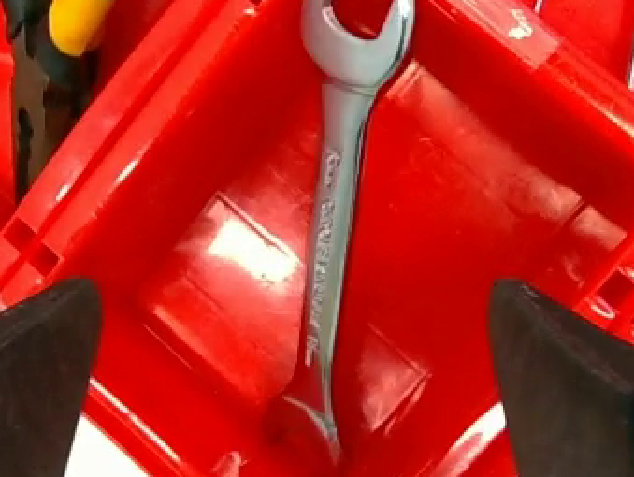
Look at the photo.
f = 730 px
(1) What's the range from the camera to the point at column 302, row 186 in centimetres? Leave out the unit.
Solution: 25.2
(2) Along the viewing direction, how far away is the point at column 171, row 360 in centimetres? Leave out the unit.
Solution: 26.0
(3) Can you tell how far the point at column 444, row 30 is from the camera in centimetres? Leave out the unit.
Solution: 18.4
